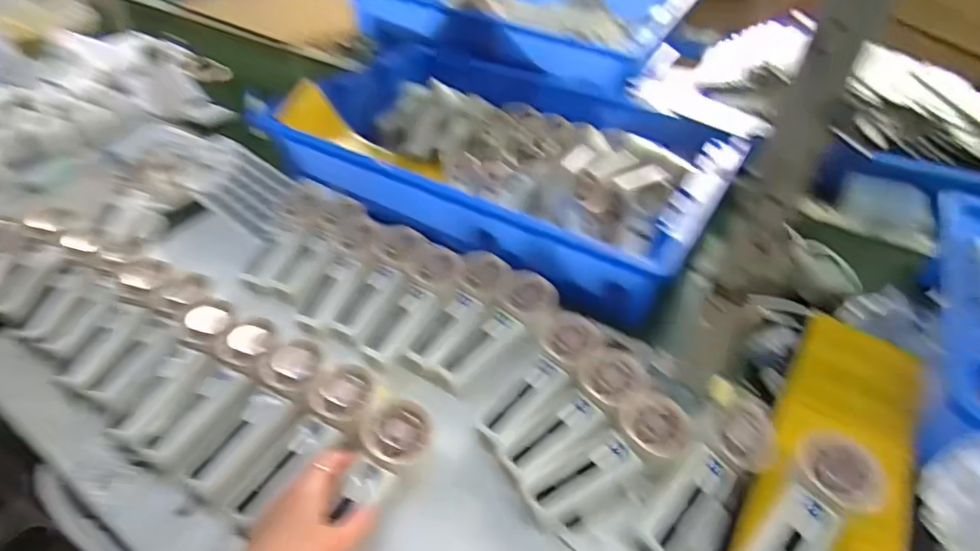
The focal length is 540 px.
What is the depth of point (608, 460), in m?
0.440
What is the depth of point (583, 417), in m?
0.472
